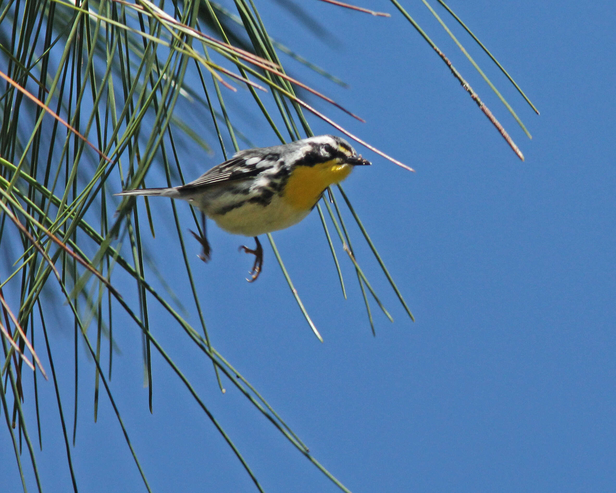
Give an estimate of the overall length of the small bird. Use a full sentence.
Judging from the image, the small bird is about 127 mm long.
